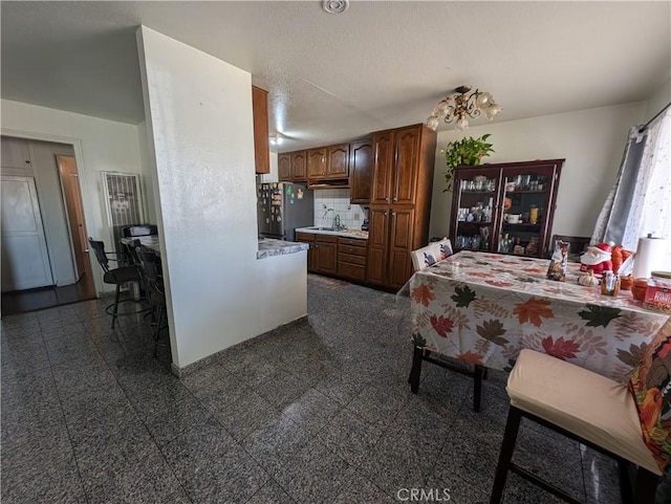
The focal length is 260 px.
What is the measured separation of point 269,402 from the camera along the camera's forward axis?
1.68 m

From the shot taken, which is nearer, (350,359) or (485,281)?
(485,281)

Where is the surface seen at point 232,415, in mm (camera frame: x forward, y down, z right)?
(1577, 1009, -637)

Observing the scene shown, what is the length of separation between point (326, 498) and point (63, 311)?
3655 mm

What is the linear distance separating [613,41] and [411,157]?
1.89 meters

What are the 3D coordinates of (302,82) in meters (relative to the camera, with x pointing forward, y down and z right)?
(2.20, -1.46, -0.28)

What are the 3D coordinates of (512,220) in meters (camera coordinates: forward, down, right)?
(3.02, -0.37, 2.09)

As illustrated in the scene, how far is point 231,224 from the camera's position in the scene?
6.82ft

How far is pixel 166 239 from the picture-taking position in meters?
1.72

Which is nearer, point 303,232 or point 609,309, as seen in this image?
point 609,309

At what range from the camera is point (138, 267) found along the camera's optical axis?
2588 millimetres

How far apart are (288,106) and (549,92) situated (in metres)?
2.49

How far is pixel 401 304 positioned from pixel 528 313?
74.6 inches

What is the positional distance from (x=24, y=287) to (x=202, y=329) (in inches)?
148

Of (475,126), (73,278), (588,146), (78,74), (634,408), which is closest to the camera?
(634,408)

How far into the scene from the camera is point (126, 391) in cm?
175

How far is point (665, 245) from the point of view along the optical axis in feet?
4.38

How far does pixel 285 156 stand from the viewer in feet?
16.5

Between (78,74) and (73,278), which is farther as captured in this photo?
(73,278)

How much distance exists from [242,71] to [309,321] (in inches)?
94.1

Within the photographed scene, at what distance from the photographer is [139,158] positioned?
12.0ft

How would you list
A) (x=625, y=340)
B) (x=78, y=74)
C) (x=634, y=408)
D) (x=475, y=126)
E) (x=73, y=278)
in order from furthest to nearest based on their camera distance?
(x=73, y=278), (x=475, y=126), (x=78, y=74), (x=625, y=340), (x=634, y=408)

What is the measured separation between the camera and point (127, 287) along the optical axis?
355 centimetres
